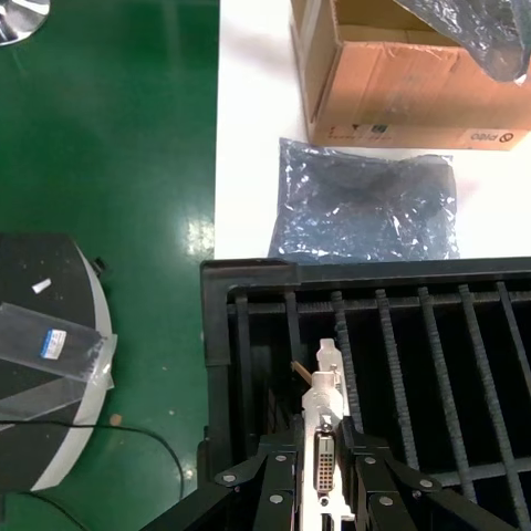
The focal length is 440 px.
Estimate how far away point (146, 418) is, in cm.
101.8
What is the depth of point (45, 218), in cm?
117.5
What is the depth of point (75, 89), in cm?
135.3
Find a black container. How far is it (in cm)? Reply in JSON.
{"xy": [461, 332], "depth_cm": 38.4}
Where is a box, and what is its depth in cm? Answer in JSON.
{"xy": [439, 79], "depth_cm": 48.2}
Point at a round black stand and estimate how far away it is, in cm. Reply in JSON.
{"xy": [9, 430], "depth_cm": 72.8}
